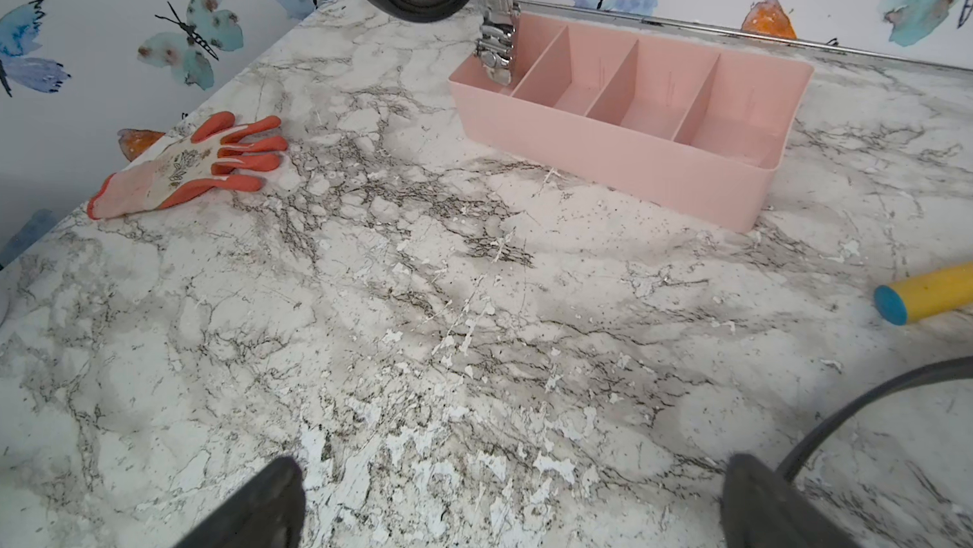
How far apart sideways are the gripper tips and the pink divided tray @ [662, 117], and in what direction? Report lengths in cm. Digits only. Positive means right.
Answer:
15.5
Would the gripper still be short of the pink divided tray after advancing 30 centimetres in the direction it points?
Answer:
yes
